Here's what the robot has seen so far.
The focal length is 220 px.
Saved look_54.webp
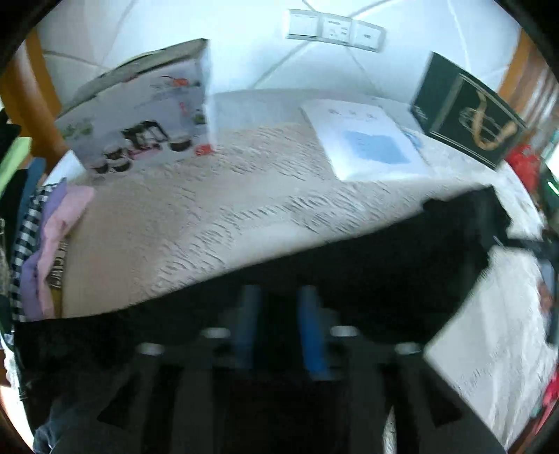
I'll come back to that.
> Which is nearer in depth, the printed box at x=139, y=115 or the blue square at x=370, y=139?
It's the printed box.
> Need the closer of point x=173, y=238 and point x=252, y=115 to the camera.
Point x=173, y=238 is in front.
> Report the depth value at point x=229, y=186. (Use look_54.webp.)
24.0 centimeters from the camera.
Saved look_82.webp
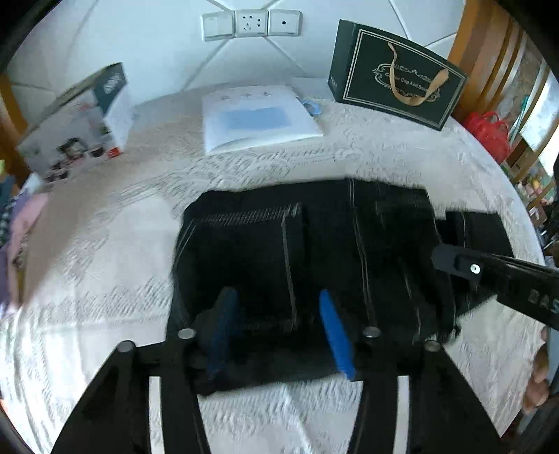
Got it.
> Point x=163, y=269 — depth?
Estimated at 19.4 centimeters.
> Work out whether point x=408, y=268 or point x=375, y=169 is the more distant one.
Point x=375, y=169, I'd say.
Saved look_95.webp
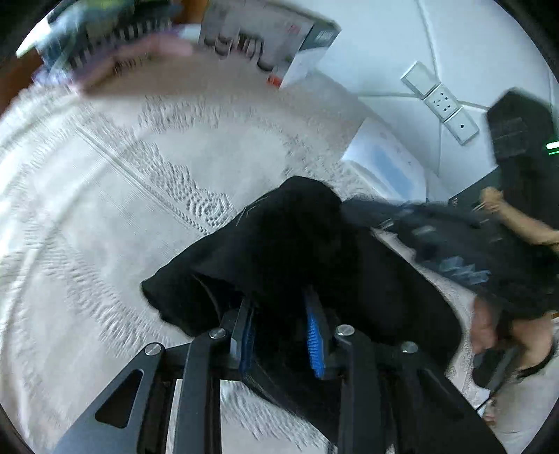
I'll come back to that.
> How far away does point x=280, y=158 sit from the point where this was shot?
Roughly 22.3 centimeters from the viewpoint.
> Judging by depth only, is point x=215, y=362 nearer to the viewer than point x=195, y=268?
yes
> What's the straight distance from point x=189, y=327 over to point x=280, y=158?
About 18.5 centimeters, straight-line.
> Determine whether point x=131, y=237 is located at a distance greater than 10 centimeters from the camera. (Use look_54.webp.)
yes
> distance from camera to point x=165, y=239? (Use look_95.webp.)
Close to 15.6 centimeters.
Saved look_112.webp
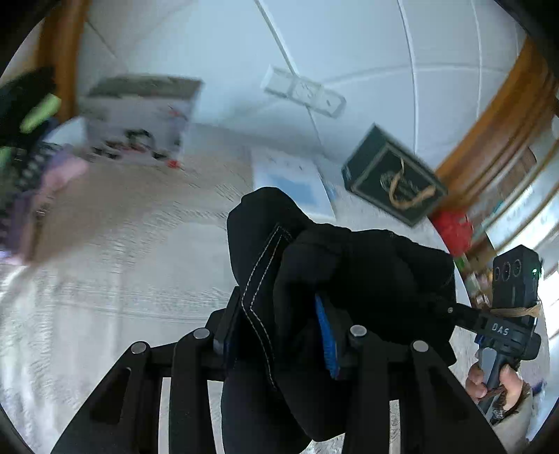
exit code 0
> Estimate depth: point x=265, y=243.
11.9 centimeters from the camera.
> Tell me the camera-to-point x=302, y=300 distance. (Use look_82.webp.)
15.4 centimeters from the camera.
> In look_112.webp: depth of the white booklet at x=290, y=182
43.0 centimeters, roughly.
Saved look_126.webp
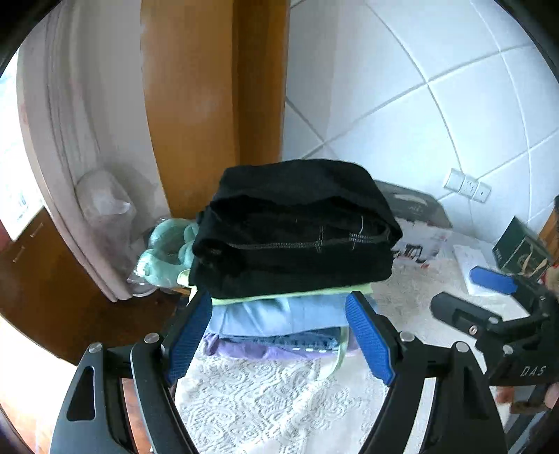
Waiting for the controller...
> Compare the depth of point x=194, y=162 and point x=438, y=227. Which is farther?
Point x=194, y=162 is further.
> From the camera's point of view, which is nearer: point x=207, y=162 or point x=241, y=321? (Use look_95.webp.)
Pretty sure it's point x=241, y=321.
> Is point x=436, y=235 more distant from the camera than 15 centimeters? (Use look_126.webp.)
yes
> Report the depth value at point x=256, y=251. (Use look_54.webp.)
I'd estimate 20.5 centimeters.
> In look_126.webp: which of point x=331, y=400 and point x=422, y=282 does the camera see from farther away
Farther: point x=422, y=282
